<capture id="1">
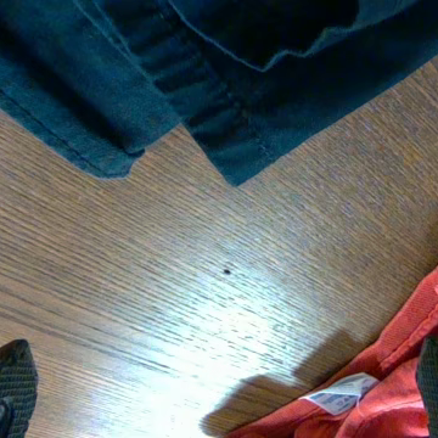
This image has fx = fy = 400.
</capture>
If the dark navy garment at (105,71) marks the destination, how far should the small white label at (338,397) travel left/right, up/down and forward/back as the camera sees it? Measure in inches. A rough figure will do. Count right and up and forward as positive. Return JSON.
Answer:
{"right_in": -3, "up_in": 5, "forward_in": -4}
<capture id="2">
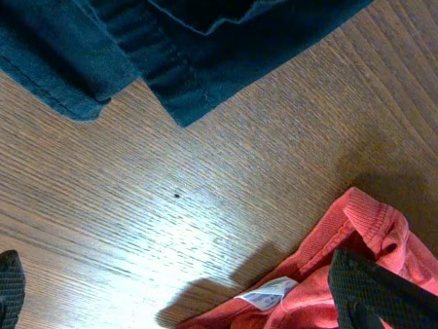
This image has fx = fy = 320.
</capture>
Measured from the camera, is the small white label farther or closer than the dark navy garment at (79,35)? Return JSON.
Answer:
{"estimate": "farther"}
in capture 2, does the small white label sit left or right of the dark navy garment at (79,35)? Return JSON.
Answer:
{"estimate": "right"}
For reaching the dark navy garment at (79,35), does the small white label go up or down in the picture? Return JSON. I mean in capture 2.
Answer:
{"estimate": "up"}
